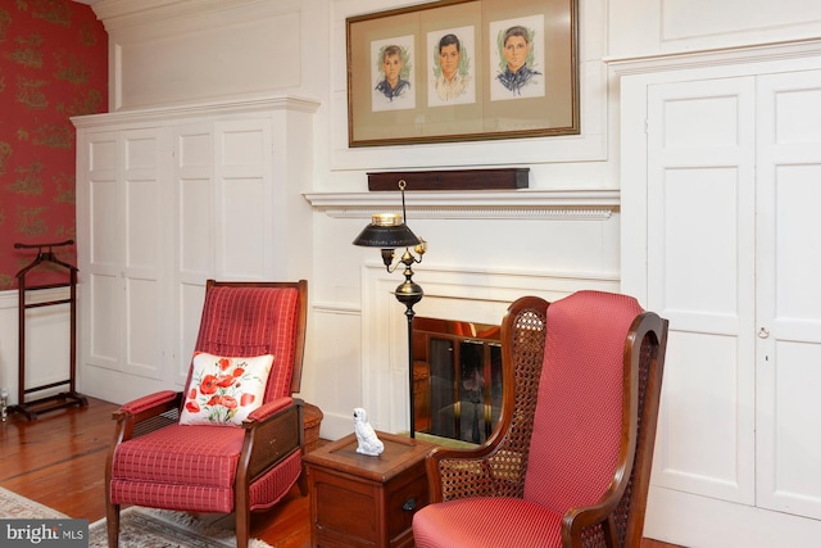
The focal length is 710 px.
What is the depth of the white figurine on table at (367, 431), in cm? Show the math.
Edges: (363, 408), (367, 455)
Actual size ≈ 18.0 cm
Apparent size = √((367 − 363)² + (455 − 408)²) = 47 px
Depth = focal length × actual size ÷ apparent size = 710 × 18.0 ÷ 47 = 271.9 cm
